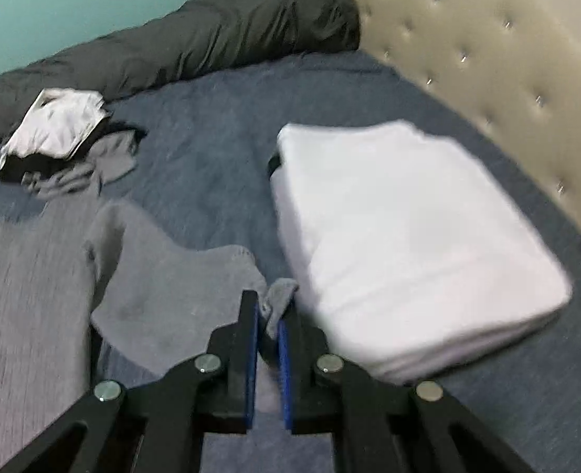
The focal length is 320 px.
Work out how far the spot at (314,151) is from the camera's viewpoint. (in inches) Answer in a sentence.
The estimated depth of the spot at (314,151) from the camera is 16.0 in.
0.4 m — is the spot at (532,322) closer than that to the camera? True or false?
true
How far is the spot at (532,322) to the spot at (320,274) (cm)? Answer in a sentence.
Measured in 3D, the distance from the spot at (532,322) to the spot at (320,274) is 20.5 cm.
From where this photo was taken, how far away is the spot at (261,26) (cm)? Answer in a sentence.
The distance from the camera to the spot at (261,26) is 77.6 cm.
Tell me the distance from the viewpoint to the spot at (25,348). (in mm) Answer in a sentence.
The spot at (25,348) has a depth from the camera of 320 mm.
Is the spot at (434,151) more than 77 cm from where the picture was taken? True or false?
false
